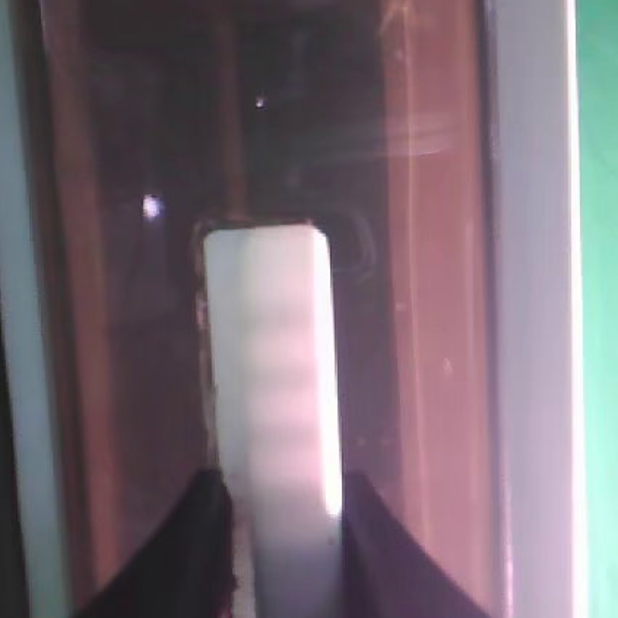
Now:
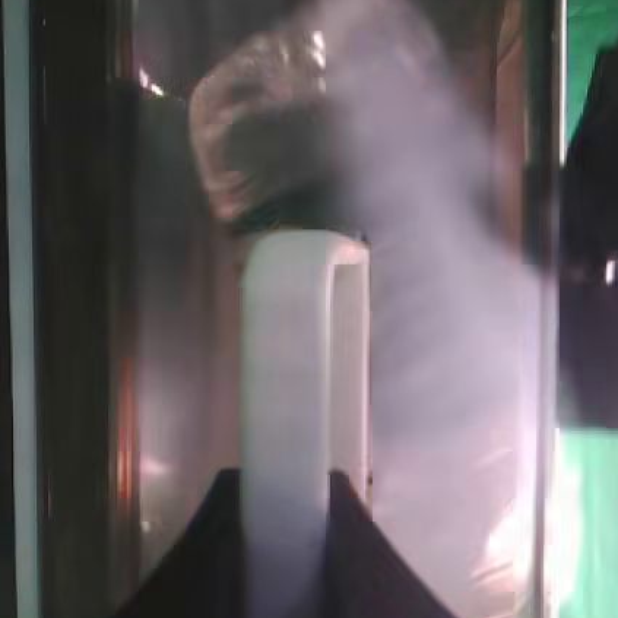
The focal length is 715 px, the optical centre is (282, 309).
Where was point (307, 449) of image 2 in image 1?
moved
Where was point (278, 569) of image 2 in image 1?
moved
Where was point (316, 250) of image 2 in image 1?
moved
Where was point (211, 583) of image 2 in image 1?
on the gripper
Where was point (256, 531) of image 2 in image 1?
moved
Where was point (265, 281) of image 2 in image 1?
moved
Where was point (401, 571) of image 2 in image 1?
on the gripper
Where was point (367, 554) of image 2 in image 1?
on the gripper
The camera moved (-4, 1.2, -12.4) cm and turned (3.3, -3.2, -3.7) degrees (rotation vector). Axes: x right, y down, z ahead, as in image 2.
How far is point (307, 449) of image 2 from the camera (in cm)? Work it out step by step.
Same point in image 1: it moved, so can't triangulate
Depth by eye ≈ 9.5 cm
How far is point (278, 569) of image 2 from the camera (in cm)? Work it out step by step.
Same point in image 1: it moved, so can't triangulate
Depth by eye ≈ 9.5 cm
